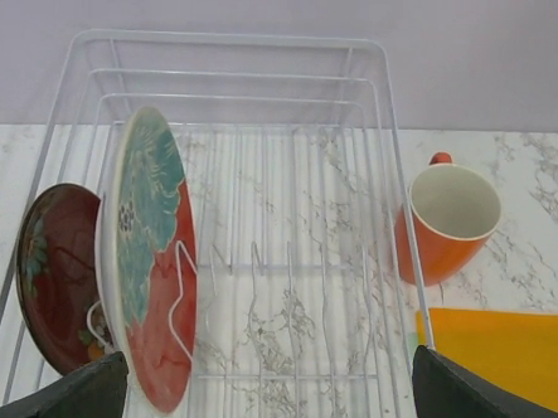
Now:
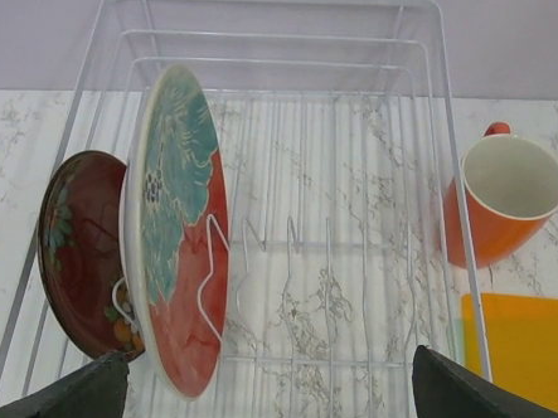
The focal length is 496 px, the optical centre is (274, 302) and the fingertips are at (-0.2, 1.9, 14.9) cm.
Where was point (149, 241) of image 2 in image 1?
[123, 266]
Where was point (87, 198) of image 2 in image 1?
[59, 227]
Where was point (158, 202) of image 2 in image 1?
[130, 230]
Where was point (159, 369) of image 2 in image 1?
[135, 387]
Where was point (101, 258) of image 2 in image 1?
[73, 285]
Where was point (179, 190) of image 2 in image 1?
[149, 219]
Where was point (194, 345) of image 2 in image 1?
[166, 365]
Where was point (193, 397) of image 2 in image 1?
[167, 413]
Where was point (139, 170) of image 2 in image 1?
[114, 202]
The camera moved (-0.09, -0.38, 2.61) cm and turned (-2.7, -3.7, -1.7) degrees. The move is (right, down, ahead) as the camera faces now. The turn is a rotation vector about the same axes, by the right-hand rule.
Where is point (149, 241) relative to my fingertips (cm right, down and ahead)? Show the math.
In image 1: (123, 266)
Lens distortion: small
Without the rotation = (123, 266) rotated by (2.7, 3.7, 1.7) degrees = (158, 239)
Shift in x = 158 - 149 = 9 px, too small to triangulate
Depth ≈ 29.3 cm
Right of the camera = (x - centre x) × depth / focal length = (149 - 274) × 29.3 / 496 = -7.4 cm
Down from the camera = (y - centre y) × depth / focal length = (241 - 302) × 29.3 / 496 = -3.6 cm
Offset = (right, down, depth) - fingertips = (-7.4, -3.6, 29.3) - (-0.2, 1.9, 14.9) = (-7.2, -5.5, 14.4) cm
If I closed now, would that point be between the fingertips? no
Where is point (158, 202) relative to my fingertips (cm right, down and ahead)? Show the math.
In image 1: (130, 230)
Lens distortion: small
Without the rotation = (130, 230) rotated by (2.7, 3.7, 1.7) degrees = (166, 204)
Shift in x = 166 - 158 = 8 px, too small to triangulate
Depth ≈ 30.8 cm
Right of the camera = (x - centre x) × depth / focal length = (158 - 274) × 30.8 / 496 = -7.2 cm
Down from the camera = (y - centre y) × depth / focal length = (202 - 302) × 30.8 / 496 = -6.2 cm
Offset = (right, down, depth) - fingertips = (-7.2, -6.2, 30.8) - (-0.2, 1.9, 14.9) = (-7.0, -8.1, 15.9) cm
If I closed now, would that point be between the fingertips? no
